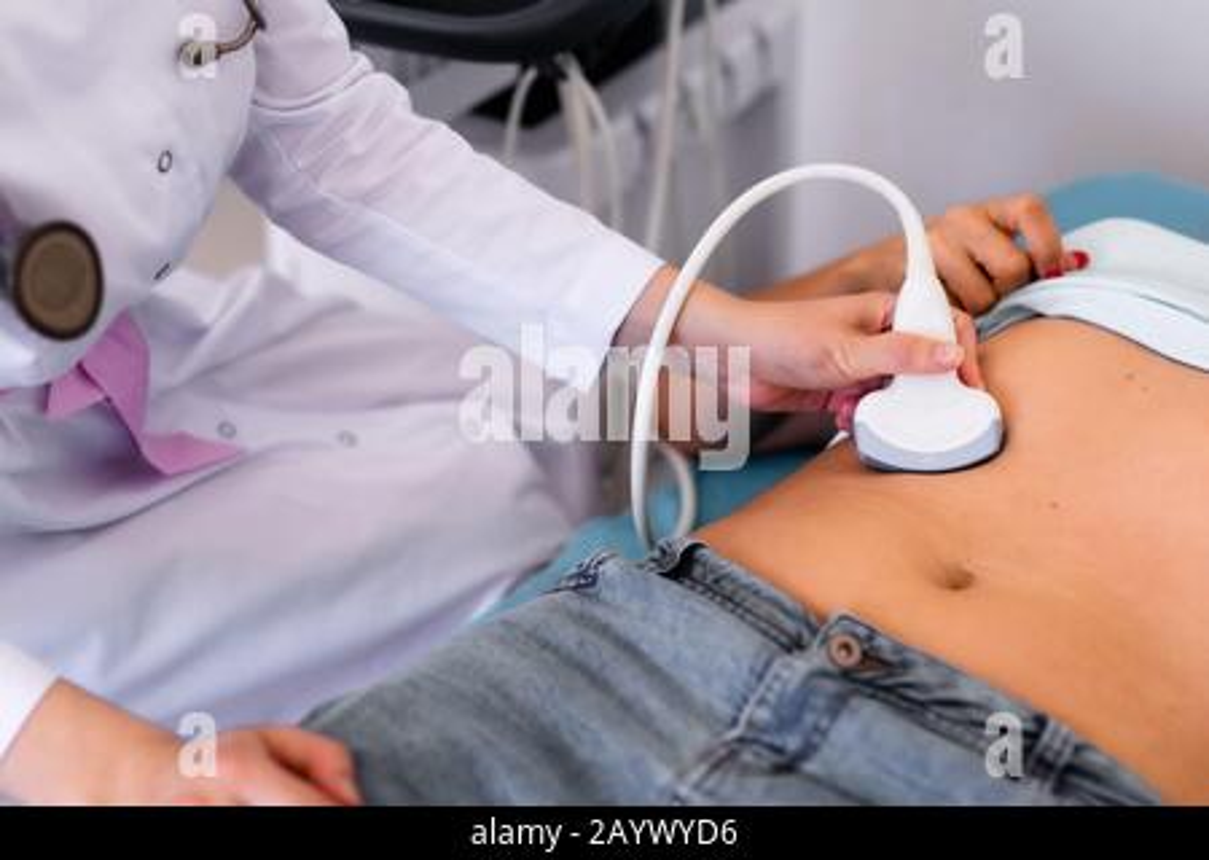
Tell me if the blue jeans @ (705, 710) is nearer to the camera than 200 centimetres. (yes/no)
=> yes
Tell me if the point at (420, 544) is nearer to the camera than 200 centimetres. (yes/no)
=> yes
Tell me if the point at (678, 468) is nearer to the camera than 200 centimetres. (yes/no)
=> yes
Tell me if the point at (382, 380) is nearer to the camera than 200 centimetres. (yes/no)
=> yes
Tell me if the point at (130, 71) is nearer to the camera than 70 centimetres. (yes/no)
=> no
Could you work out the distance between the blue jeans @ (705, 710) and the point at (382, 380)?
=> Somewhere around 19 inches.
